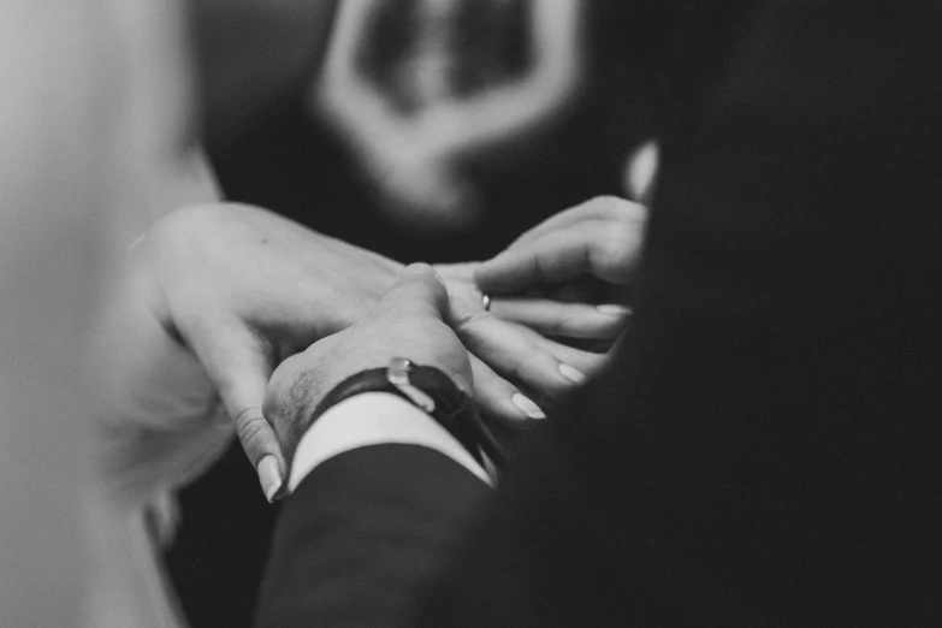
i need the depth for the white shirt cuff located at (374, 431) Maybe 567 millimetres.
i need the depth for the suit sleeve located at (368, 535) Maybe 534 millimetres.
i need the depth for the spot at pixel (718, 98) Maybe 432 millimetres.
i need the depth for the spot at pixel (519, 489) Maybe 464 millimetres.
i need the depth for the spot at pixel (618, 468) Maybe 439 millimetres.
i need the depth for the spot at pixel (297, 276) Maybe 659 millimetres.
